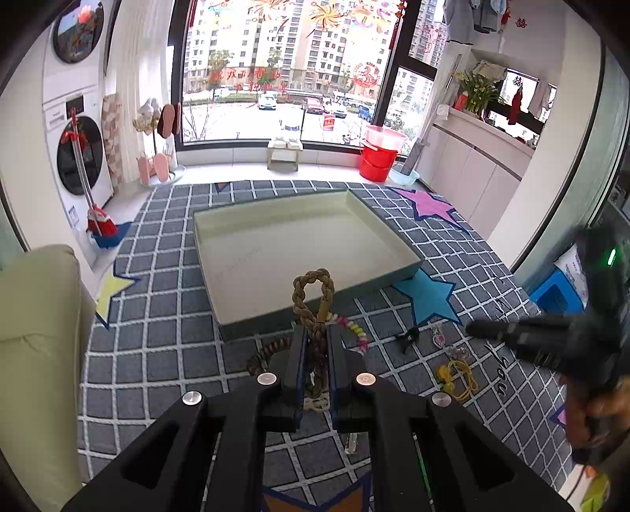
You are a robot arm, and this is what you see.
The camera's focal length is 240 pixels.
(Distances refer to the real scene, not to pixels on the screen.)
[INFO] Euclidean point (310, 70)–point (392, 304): 202.3 centimeters
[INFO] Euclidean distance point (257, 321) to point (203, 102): 205.0 centimeters
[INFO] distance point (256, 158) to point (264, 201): 176.6 centimeters
